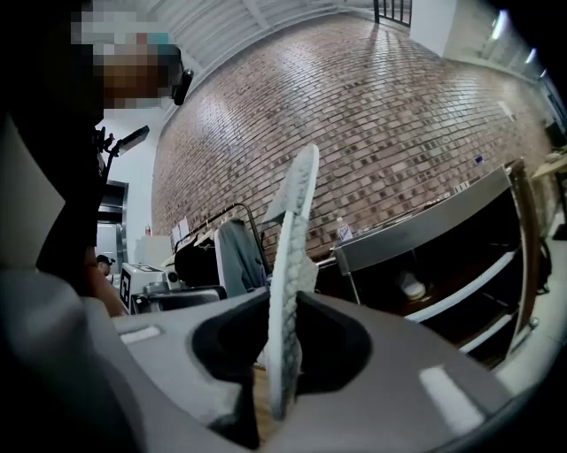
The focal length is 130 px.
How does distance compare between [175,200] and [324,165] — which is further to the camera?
[175,200]

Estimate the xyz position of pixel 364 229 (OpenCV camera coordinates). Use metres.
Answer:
(0.487, 0.025, 0.738)

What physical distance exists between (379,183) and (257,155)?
3.171 ft

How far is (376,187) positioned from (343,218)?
29.4cm

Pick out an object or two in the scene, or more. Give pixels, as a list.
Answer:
- slipper (287, 265)

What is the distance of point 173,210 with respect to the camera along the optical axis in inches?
63.70

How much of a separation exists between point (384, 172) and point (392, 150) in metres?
0.183

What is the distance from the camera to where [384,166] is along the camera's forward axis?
70.1cm

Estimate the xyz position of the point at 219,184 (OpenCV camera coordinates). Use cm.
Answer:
(-64.8, -41.2, 122.9)

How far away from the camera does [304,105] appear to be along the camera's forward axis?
92.9 cm

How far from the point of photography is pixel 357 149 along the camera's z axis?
2.520 feet

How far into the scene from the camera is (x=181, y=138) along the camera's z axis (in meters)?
1.778

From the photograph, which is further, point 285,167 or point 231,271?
point 285,167

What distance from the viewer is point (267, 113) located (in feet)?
3.511

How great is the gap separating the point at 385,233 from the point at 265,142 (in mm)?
1140

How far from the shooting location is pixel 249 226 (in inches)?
41.58

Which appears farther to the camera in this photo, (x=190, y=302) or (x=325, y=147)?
(x=325, y=147)

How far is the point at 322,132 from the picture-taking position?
864mm
